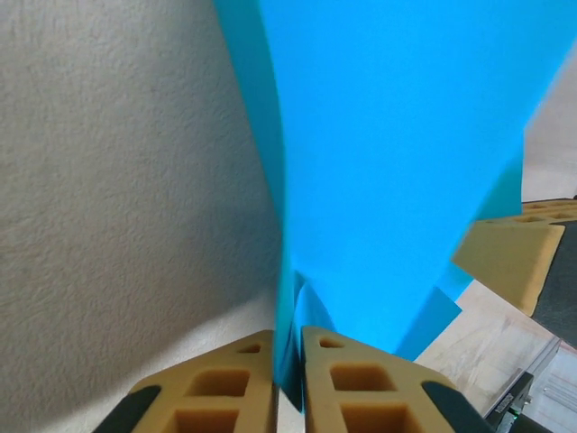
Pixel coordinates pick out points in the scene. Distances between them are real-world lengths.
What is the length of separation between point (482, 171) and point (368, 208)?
68mm

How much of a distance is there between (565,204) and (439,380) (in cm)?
14.5

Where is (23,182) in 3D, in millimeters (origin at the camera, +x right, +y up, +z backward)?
(-48, 6, -64)

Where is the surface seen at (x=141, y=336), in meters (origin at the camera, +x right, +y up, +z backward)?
(-0.036, -0.031, -0.088)

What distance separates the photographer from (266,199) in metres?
0.101

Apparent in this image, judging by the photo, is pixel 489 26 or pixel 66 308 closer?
pixel 66 308

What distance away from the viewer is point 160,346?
0.092 meters

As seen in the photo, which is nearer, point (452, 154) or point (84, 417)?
point (84, 417)

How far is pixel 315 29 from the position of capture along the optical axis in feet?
0.291

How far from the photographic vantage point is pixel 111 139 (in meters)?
0.071

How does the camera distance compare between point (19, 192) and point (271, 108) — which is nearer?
point (19, 192)

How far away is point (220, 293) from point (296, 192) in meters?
0.036

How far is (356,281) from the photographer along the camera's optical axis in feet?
0.425

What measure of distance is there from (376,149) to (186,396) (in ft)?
0.289

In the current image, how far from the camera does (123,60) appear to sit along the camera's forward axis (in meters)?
0.068

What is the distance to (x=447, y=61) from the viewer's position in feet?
0.399

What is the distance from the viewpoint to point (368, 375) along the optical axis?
71 mm

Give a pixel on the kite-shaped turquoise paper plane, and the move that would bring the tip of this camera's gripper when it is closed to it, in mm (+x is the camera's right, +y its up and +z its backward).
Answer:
(397, 162), offset (38, 52, -28)
